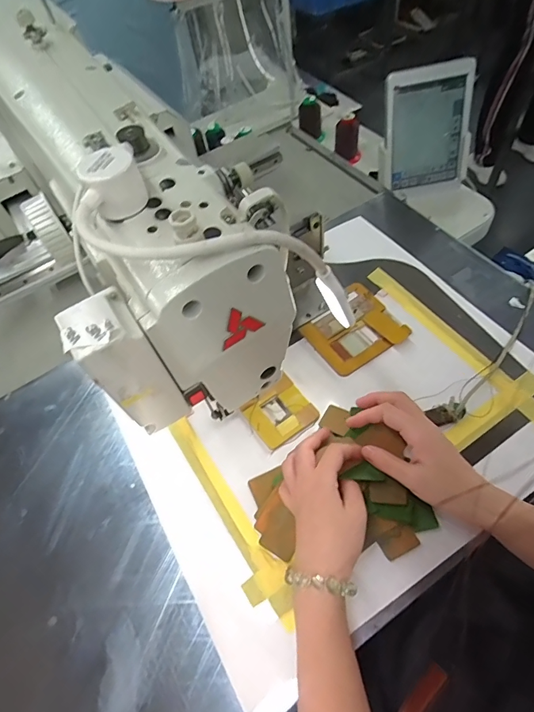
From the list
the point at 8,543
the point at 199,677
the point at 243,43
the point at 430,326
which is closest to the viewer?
the point at 199,677

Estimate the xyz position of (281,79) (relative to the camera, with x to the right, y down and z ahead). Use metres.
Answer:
(0.033, -0.643, 0.943)

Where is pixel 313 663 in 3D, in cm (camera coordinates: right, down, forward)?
(3.6, 24.0, 31.6)

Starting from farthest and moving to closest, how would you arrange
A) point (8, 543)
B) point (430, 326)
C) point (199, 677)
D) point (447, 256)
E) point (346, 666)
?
point (447, 256)
point (430, 326)
point (8, 543)
point (199, 677)
point (346, 666)

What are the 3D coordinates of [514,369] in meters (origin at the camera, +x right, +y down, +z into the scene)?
(0.296, 0.016, 0.485)

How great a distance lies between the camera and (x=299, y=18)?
209.7 cm

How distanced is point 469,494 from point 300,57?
2.621m

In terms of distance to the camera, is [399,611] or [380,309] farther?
[380,309]

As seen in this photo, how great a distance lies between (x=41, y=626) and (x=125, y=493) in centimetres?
13.7

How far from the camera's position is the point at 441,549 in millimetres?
386

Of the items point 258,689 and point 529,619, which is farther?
point 529,619

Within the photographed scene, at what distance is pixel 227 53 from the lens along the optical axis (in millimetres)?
863

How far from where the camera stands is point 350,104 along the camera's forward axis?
151.1cm

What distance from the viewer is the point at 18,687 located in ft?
1.176

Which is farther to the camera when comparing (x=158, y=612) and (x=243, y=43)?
(x=243, y=43)

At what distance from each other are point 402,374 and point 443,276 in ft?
0.566

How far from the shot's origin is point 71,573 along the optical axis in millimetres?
415

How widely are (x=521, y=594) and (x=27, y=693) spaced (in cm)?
52.0

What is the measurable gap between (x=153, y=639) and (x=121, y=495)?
0.465ft

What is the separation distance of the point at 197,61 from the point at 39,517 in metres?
0.934

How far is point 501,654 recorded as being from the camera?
411mm

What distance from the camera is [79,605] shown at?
397mm

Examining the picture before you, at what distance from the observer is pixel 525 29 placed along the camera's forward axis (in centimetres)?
138.6
